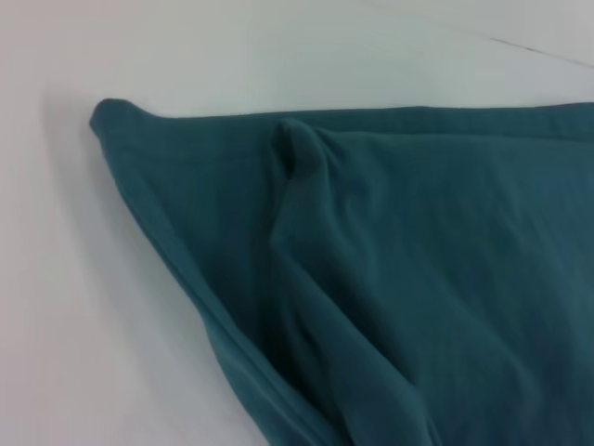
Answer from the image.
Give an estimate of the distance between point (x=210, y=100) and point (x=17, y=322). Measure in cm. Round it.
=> 13
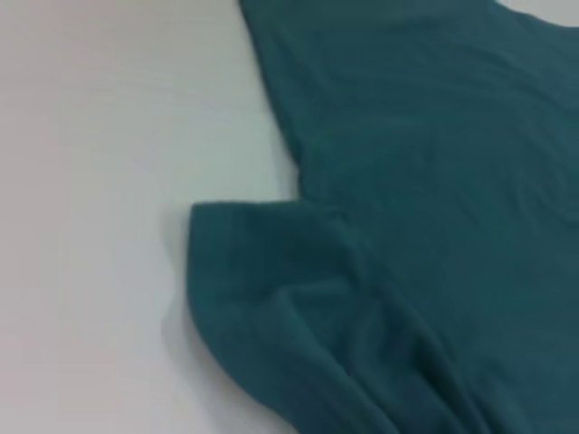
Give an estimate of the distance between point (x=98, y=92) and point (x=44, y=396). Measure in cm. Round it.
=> 18
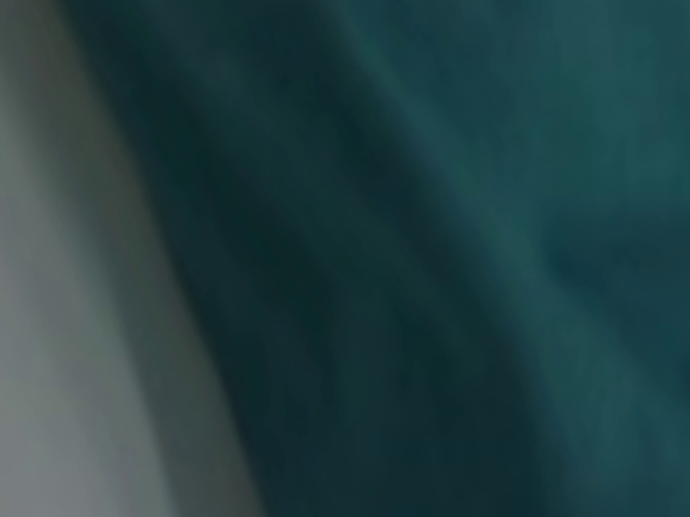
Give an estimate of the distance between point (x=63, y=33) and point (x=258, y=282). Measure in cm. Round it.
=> 5
